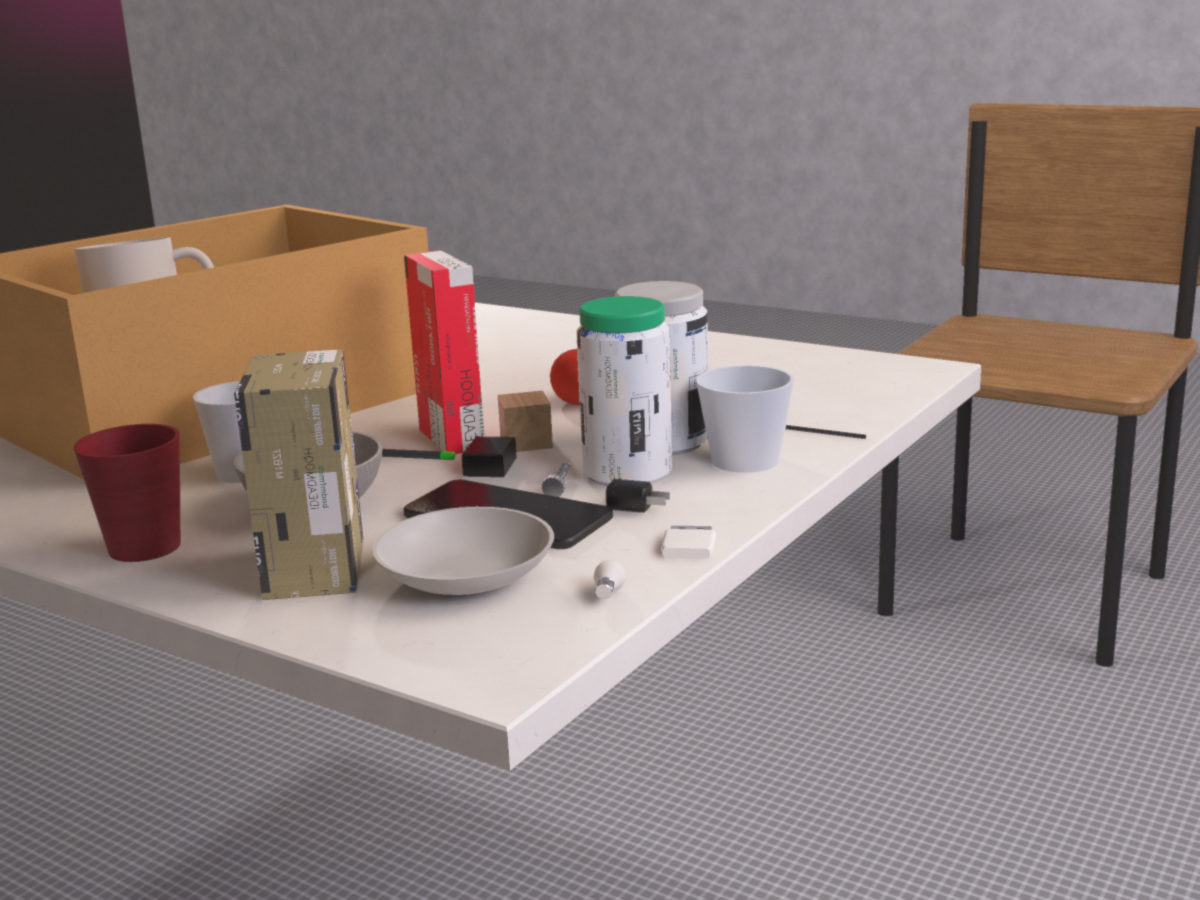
How far off is the block seen at (489, 456) from whoever took this picture? In m, please. A rough figure will do. Leave out the unit. 1.2
How far off is the jar seen at (624, 389) from whoever took this picture? In m, please. A rough figure will do. Leave out the unit. 1.1
How far off is the cup seen at (745, 416) from whoever took this picture? In m, please. A rough figure will do. Leave out the unit. 1.1
How far off is the box seen at (300, 473) from whoever took this picture? In m, please. A rough figure will do. Leave out the unit. 0.9
